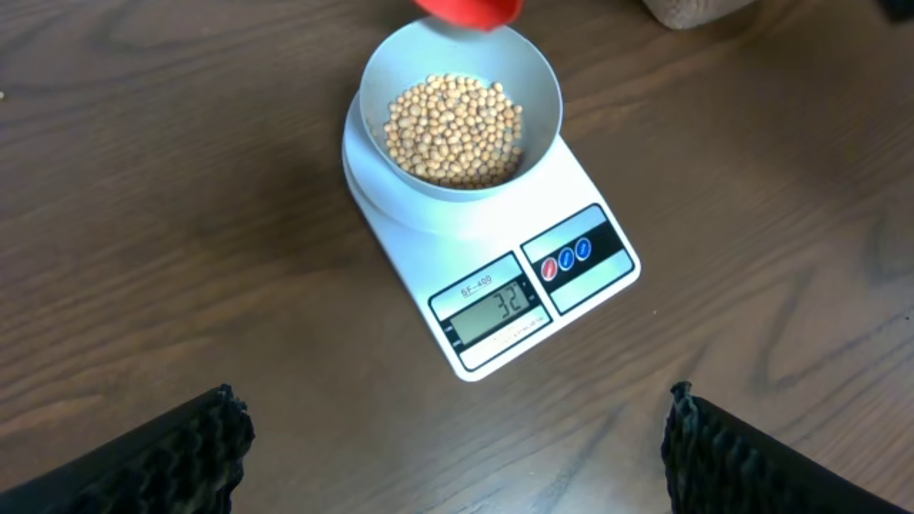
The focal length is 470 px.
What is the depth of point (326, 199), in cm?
33.5
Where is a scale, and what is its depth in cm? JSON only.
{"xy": [511, 259], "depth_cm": 31.5}
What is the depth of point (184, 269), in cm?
31.2
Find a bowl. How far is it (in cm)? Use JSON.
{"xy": [430, 49], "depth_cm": 30.0}
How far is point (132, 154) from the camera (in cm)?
33.0
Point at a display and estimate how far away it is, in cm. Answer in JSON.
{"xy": [506, 301], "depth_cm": 31.0}
